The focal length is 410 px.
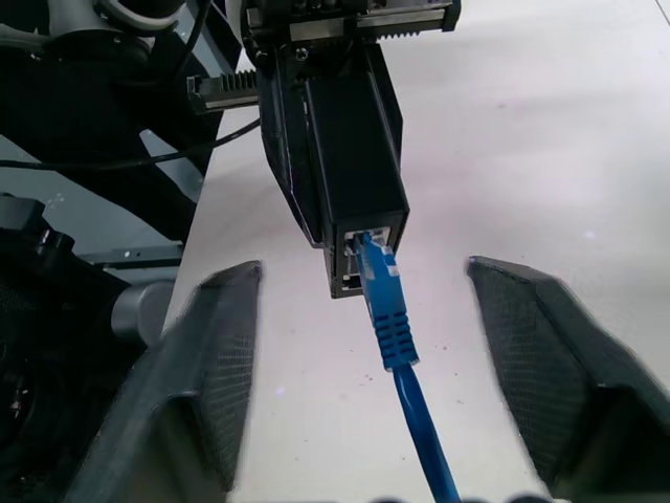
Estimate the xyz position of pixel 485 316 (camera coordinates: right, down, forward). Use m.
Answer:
(0.037, 0.016, 0.097)

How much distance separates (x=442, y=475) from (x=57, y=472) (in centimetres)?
36.7

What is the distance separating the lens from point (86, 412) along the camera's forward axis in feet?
1.171

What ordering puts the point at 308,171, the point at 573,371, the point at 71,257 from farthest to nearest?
the point at 71,257 → the point at 308,171 → the point at 573,371

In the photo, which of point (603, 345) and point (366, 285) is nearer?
point (603, 345)

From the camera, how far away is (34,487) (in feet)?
1.012

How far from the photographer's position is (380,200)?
9.9cm

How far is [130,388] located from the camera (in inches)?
2.39

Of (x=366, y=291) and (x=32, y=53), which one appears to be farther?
(x=32, y=53)

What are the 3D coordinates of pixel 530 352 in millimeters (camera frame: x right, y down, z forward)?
(36, 18, 74)

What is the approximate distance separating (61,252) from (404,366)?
587 mm

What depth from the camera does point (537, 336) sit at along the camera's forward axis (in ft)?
0.232

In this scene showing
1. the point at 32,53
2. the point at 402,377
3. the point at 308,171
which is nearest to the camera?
the point at 402,377

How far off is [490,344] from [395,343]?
0.025 meters

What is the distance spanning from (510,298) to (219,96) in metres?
0.127

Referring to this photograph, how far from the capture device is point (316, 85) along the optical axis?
10.9cm

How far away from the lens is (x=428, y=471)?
3.00 inches

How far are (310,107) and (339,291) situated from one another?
52 millimetres

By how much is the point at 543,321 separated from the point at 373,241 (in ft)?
0.139

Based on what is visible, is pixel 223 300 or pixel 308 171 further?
pixel 308 171

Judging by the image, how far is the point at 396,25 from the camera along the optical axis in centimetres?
13.4

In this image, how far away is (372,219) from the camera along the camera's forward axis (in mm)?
99

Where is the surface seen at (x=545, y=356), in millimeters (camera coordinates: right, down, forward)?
(36, 18, 68)
